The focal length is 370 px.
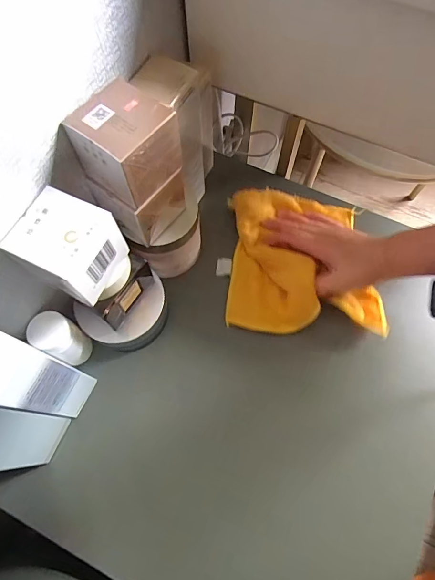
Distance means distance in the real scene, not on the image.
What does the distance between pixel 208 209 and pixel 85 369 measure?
24.6 centimetres

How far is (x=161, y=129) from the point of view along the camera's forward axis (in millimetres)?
272

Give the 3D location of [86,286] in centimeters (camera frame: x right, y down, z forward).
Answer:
(-10.3, -0.3, 29.2)

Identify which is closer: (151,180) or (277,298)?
(151,180)

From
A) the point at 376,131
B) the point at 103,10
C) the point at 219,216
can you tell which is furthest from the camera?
the point at 219,216

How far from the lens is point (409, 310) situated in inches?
16.48

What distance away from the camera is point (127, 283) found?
35.1cm

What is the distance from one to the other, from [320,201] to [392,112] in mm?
140

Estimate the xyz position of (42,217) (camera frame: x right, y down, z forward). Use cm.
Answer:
(-13.1, -5.4, 27.8)

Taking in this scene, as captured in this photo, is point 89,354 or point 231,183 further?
point 231,183

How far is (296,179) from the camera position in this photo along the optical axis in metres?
1.099

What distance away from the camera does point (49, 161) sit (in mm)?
282

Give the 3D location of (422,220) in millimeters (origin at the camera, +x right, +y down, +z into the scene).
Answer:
(576, -196, 1043)

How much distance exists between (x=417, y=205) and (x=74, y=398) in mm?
1025

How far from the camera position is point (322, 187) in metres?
1.082

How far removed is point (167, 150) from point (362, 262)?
0.753 feet

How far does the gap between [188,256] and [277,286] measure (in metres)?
0.112

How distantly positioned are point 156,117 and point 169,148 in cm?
2.6

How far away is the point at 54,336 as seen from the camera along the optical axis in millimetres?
345

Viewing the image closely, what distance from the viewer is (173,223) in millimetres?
380

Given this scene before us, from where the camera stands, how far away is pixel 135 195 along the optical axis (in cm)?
30.0

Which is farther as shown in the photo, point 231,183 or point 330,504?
point 231,183

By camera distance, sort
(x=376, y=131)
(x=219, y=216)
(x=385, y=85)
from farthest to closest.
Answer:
(x=219, y=216), (x=376, y=131), (x=385, y=85)
